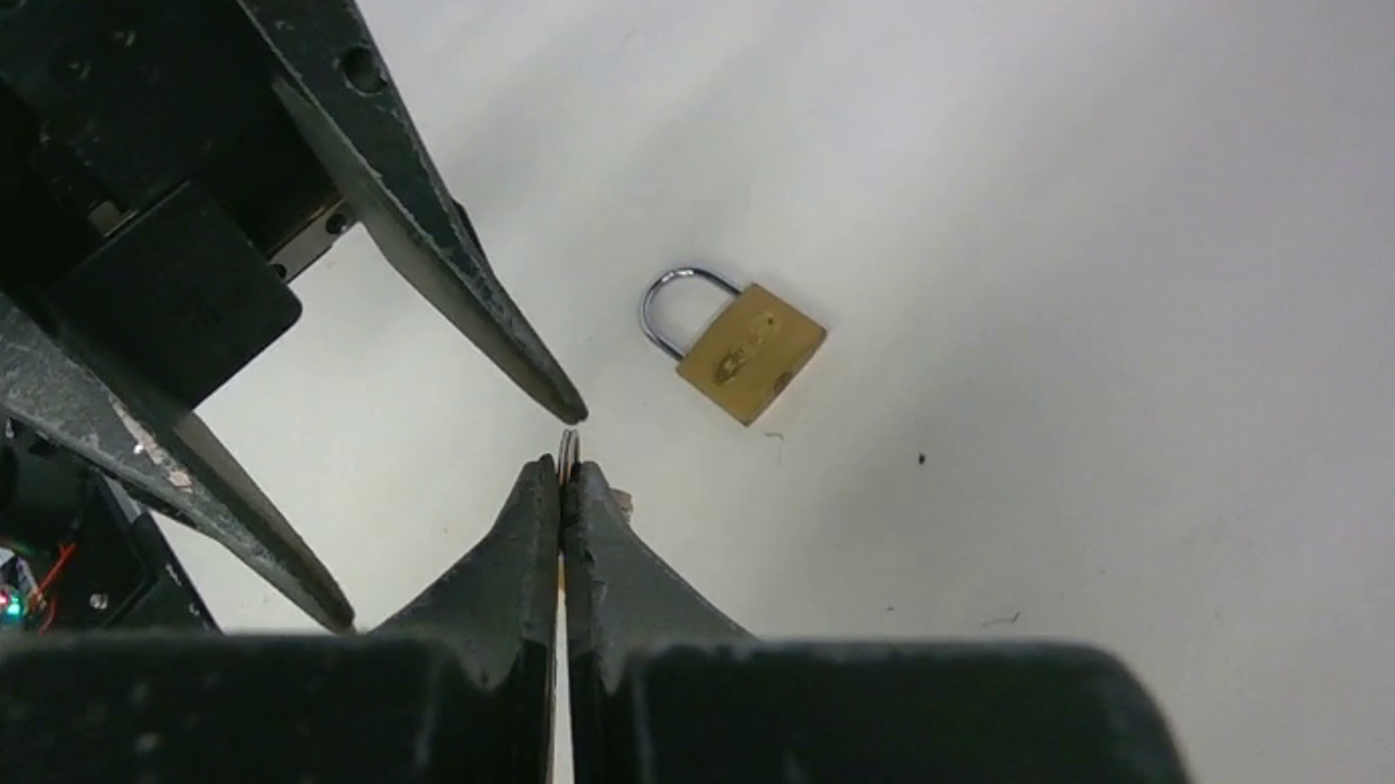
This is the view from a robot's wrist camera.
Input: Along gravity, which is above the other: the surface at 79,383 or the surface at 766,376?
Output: The surface at 79,383 is higher.
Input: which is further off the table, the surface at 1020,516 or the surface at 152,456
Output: It's the surface at 152,456.
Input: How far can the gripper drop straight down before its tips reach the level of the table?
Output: The drop is 308 mm.
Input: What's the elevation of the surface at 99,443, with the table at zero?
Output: Its height is 332 mm.
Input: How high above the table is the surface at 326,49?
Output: It's 340 mm up.
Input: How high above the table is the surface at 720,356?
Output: It's 15 mm up.
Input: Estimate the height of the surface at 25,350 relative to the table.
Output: It's 345 mm up.
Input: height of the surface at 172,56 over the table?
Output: Its height is 348 mm.
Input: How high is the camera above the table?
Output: The camera is at 443 mm.
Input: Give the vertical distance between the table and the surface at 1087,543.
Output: Its height is 0 mm.
